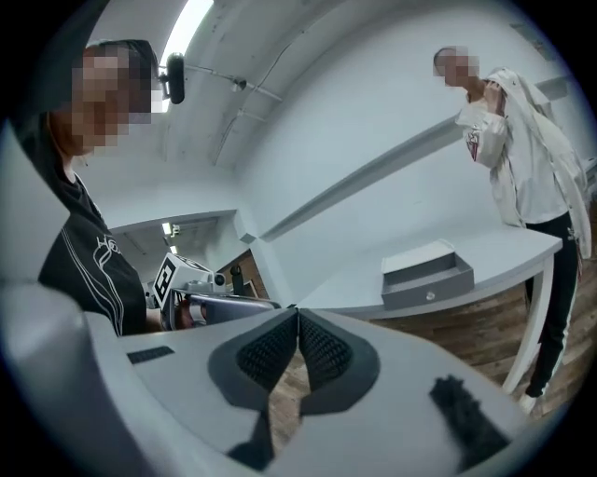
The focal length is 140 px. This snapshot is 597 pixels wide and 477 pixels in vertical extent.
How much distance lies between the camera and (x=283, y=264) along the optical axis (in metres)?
2.322

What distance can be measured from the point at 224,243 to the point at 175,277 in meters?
4.148

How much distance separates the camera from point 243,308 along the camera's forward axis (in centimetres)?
12.4

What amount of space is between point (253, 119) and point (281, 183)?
1189 mm

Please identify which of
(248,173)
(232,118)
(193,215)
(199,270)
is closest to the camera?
(199,270)

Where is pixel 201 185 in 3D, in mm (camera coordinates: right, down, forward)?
(-1686, -884, 2055)

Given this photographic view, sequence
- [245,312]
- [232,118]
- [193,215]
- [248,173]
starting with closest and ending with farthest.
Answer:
[245,312], [232,118], [193,215], [248,173]

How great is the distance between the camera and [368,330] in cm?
6.7

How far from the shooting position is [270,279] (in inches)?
92.98

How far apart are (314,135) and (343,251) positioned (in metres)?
1.342

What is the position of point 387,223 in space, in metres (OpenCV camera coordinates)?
(0.839, -0.134, 1.207)

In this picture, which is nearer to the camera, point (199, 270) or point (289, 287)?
point (199, 270)

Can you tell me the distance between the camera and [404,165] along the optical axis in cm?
100.8

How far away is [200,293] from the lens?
0.140 meters

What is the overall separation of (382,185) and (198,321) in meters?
1.498

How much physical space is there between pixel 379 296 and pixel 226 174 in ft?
9.773

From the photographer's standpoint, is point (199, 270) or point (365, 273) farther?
point (365, 273)

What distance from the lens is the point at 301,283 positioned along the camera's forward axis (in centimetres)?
212.5

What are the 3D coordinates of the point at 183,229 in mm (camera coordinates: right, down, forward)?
(-3573, -233, 3623)

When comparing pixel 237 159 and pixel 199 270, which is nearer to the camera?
pixel 199 270

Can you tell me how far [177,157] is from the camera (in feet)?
6.084

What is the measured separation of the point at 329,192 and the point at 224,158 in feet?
7.002

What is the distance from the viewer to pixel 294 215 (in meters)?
1.881
